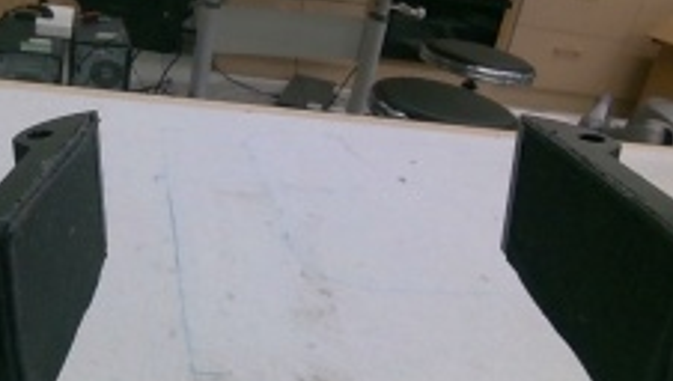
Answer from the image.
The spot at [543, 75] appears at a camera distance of 3.19 m.
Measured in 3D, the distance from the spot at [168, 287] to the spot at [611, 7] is 3.28 m.
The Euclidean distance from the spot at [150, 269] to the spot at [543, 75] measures 3.16 m.
